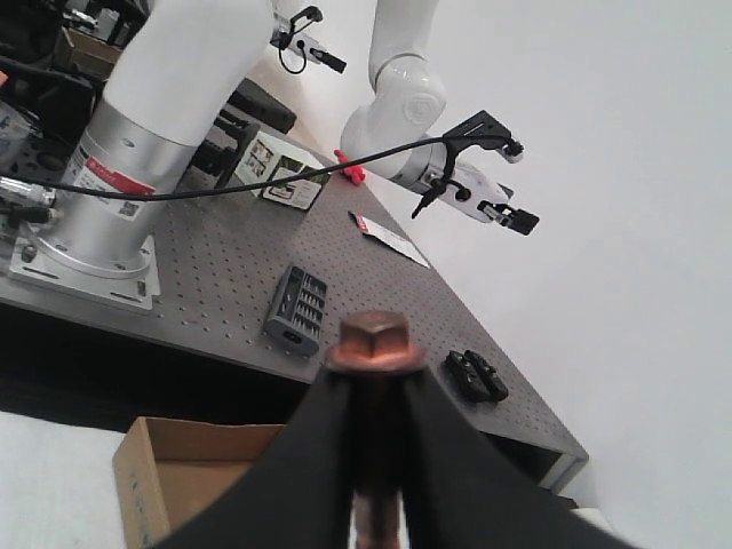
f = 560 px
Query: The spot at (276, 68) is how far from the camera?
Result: 204.4 cm
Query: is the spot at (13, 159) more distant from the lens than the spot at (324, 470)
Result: Yes
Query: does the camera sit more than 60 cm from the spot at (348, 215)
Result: Yes
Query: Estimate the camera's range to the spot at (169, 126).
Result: 51.1 cm
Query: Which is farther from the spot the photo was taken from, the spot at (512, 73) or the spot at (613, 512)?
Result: The spot at (512, 73)
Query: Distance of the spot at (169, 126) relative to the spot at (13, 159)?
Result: 19.4 cm
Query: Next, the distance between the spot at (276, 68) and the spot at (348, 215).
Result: 96.6 cm
